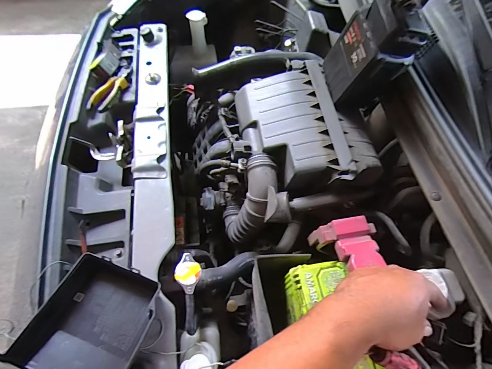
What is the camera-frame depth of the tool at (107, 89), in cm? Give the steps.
Edge pixels: (87, 109), (132, 66)
True size parallel to the image plane ≈ 14.3 cm
Size in pixels = √((132 − 87)² + (109 − 66)²) = 62 px
Focal length ≈ 290 px
Depth = focal length × true size ÷ size in pixels = 290 × 14.3 ÷ 62 = 66.9 cm
